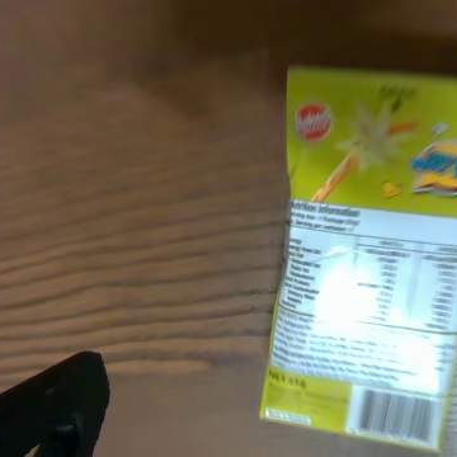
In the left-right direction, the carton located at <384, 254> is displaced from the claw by 3 cm to the right.
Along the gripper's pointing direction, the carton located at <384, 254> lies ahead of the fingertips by 6 cm.
